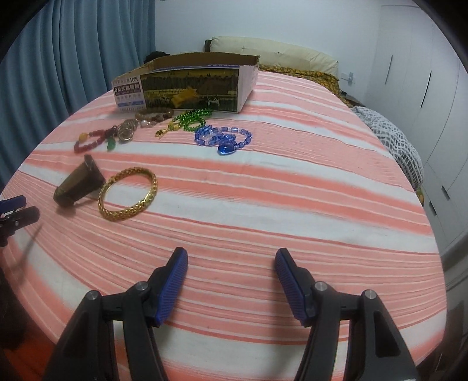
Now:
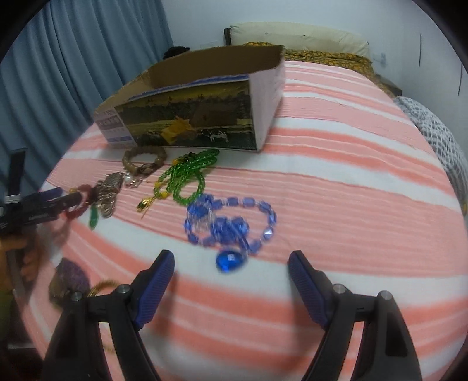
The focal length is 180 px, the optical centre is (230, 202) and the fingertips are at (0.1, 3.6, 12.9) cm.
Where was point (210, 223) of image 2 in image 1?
[212, 136]
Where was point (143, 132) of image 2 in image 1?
[157, 97]
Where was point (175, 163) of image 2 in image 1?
[183, 114]
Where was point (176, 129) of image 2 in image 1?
[185, 95]
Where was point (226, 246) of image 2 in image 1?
[223, 144]
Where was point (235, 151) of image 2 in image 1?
[222, 112]
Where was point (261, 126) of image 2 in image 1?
[241, 98]
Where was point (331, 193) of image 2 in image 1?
[285, 131]
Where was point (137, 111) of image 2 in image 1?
[157, 80]
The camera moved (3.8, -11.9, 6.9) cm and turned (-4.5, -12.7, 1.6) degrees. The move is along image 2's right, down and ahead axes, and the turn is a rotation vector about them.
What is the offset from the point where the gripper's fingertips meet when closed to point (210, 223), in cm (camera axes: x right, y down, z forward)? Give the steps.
Same point in image 1: (212, 136)
Lens distortion: small
With the camera's turn undone = (212, 136) rotated by (4.5, 12.7, -1.6) degrees = (250, 119)
Shift in y = 119 - 223 = -104 px
Pixels from centre = 119 - 202 = -83 px
Depth = (focal length * move down - pixels from centre * move ahead) / shift = (180 * (-11.9) - (-83) * 6.9) / (-104) = (-2142 - (-572.7)) / (-104) = -1569.3 / (-104) = 15.1 cm
Right of the camera = (x - centre x) * depth / focal length = (210 - 230) * 15.1 / 180 = -1.7 cm
Down from the camera = (y - centre y) * depth / focal length = (223 - 202) * 15.1 / 180 = 1.8 cm
From the fingertips = (right, down, depth) - fingertips = (-1.7, 1.8, 15.1) - (0.1, 3.6, 12.9) = (-1.8, -1.8, 2.2) cm
Between the fingers? no
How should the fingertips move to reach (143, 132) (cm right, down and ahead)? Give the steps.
Same point in image 1: (157, 97)
Lens distortion: too large to triangulate
Depth: about 21.3 cm
Right of the camera: about -11.9 cm
Down from the camera: about -9.6 cm
From the fingertips = (right, down, depth) - fingertips = (-11.9, -9.6, 21.3) - (0.1, 3.6, 12.9) = (-12.0, -13.2, 8.4) cm
Between the fingers? no
